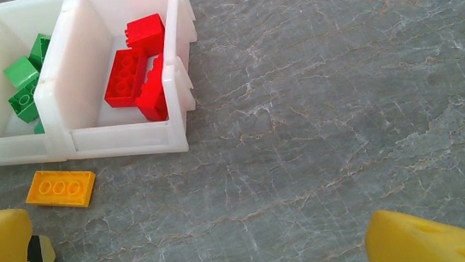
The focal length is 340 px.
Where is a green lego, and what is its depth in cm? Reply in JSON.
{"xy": [20, 73], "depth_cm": 38.8}
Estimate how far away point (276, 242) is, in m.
0.259
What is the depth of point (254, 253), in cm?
25.9
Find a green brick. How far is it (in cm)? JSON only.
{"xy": [39, 47], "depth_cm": 40.1}
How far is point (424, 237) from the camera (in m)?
0.073
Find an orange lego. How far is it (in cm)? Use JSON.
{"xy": [55, 188], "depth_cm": 32.0}
